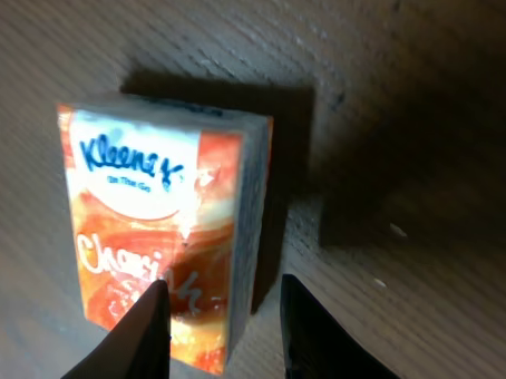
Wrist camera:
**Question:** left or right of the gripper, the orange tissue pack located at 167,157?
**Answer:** Left

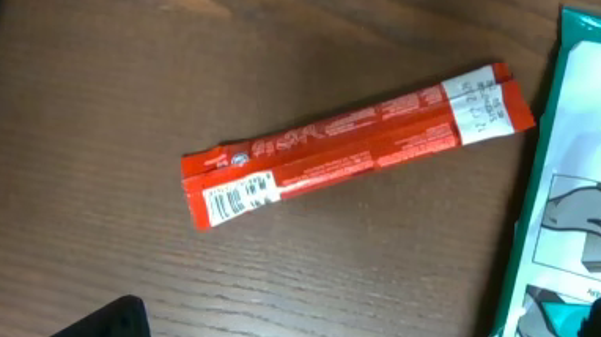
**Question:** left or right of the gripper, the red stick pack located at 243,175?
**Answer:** Left

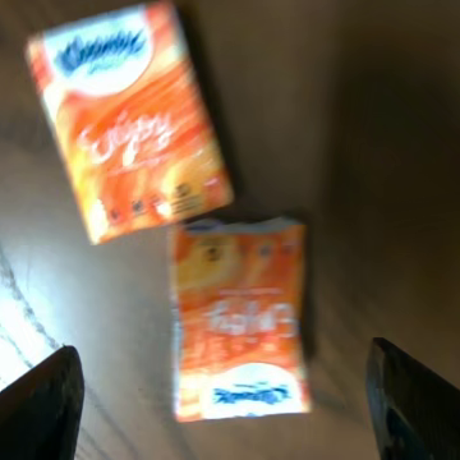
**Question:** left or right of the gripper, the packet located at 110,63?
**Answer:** Left

